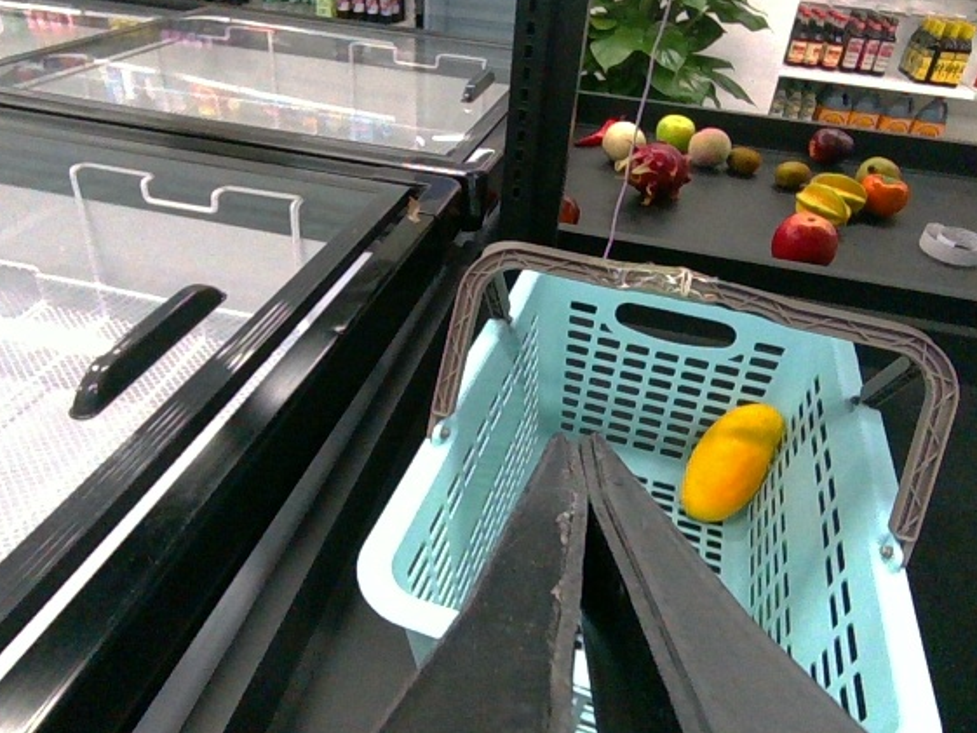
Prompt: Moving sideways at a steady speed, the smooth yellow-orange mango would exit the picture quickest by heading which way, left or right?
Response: right

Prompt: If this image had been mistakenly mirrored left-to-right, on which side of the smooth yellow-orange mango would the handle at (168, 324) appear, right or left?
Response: right

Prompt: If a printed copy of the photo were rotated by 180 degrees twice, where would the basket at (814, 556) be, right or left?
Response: right

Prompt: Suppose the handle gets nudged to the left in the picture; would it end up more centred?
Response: no

